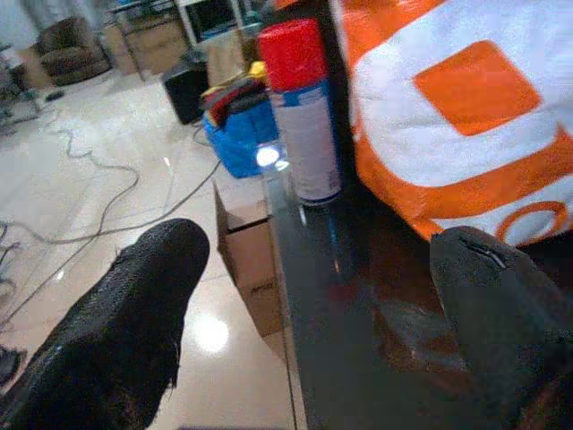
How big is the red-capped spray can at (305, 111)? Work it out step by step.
True size ≈ 20.1 cm
Edges: (285, 22), (326, 201)
Apparent size = √((326 - 285)² + (201 - 22)²) = 184 px
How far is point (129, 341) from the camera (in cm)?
6.3
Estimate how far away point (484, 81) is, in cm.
23.5
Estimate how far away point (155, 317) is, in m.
0.071
